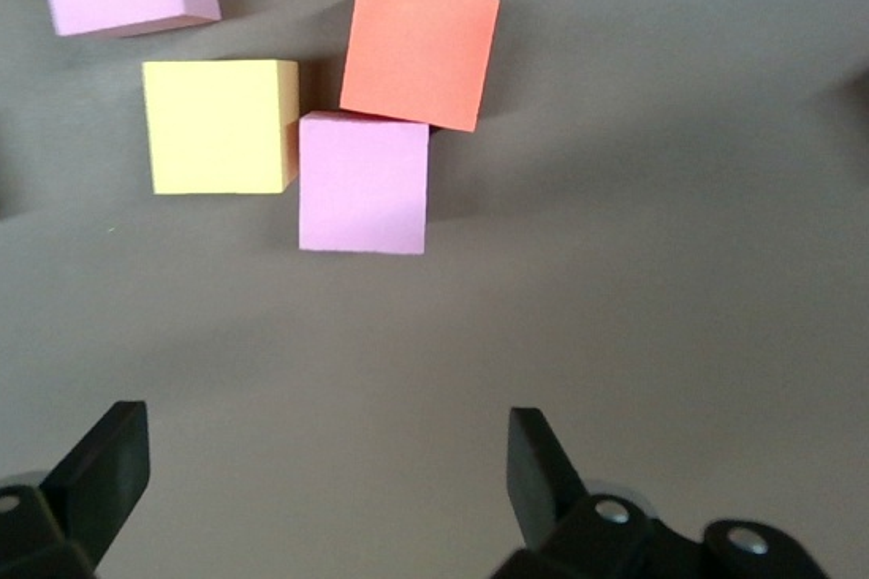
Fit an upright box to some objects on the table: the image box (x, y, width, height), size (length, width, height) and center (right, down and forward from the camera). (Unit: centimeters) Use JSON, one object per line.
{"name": "yellow cube", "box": [144, 60, 155, 135], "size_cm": [6.6, 6.0, 6.2], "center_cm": [-10.0, -8.3, 29.3]}

